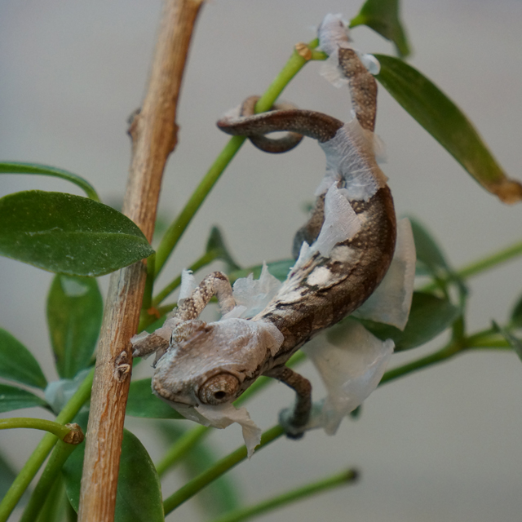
Any idea how wide the green leaf at 73,321 is, in inches? Leave out the unit.
0.4
Measure the chameleon at 314,276 to the green leaf at 73,321, straight line. Answer in inches. Leave out the unit.
2.1
Please tell me the depth of the chameleon at 314,276 as seen from the camera. Answer in inches. Leave out the unit.
5.4
I want to know how far the green plant stem at 223,163 is from the camera. Answer in inches. Leave out the unit.
5.6
